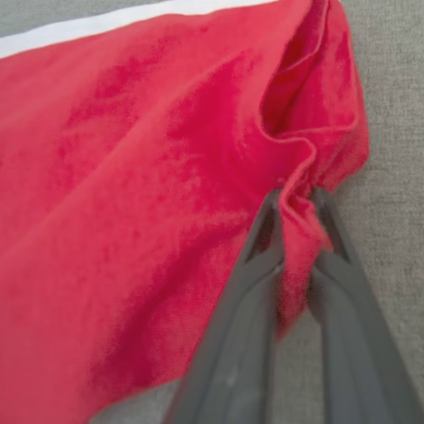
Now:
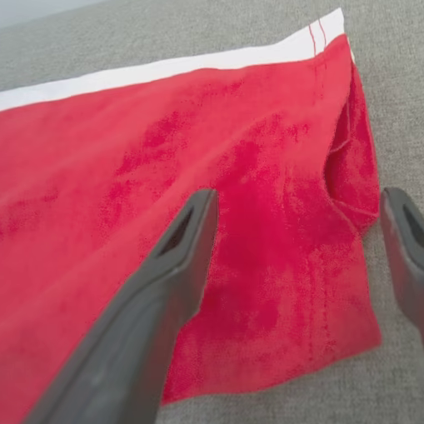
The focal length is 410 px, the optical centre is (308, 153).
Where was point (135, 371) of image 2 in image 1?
on the gripper
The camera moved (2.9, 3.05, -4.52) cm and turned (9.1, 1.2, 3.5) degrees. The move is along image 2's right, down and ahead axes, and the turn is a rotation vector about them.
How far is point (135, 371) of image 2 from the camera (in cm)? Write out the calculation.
In image 1: it moves with the camera, so can't triangulate
Depth ≈ 6.2 cm
